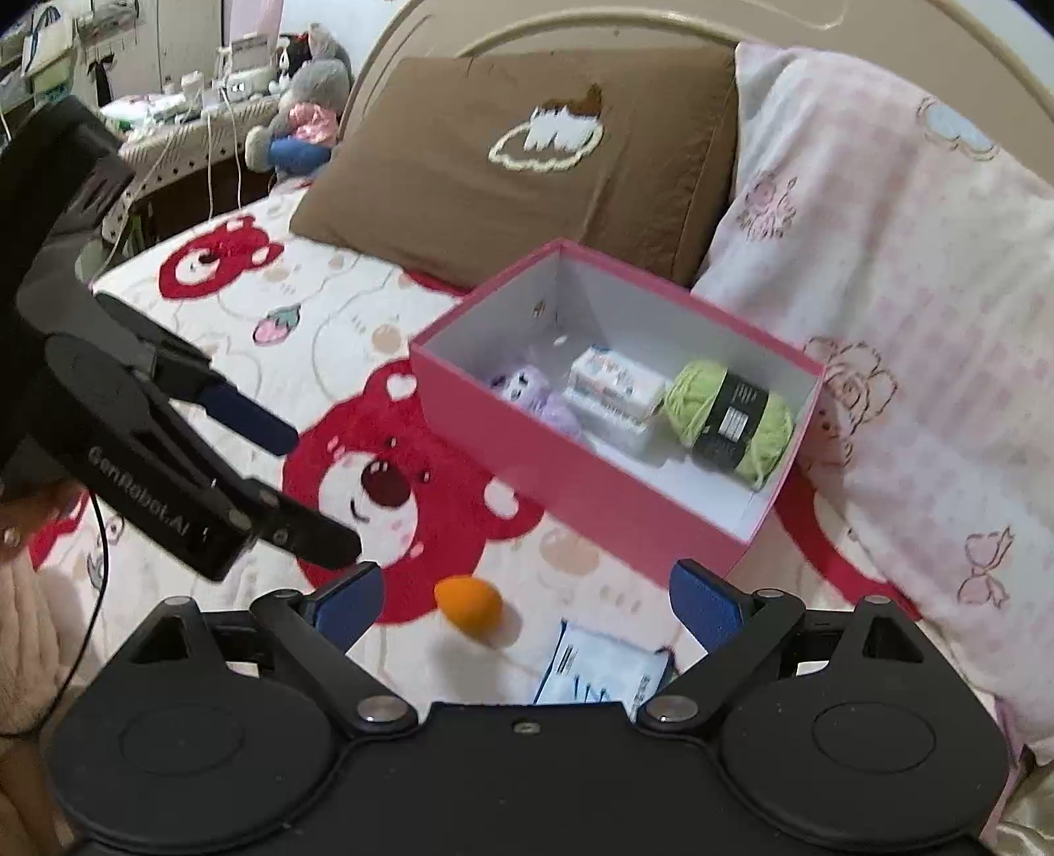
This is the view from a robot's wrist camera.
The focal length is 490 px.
<question>If a robot used the green yarn ball at (690, 400)'s position as its estimate of where the purple plush toy is, which way would that estimate be off in the image, right or left?
(A) left
(B) right</question>
<answer>B</answer>
<question>From the camera's view, the space between the green yarn ball at (690, 400) and the purple plush toy lies on which side of the purple plush toy, left or right?
(A) right
(B) left</question>
<answer>A</answer>
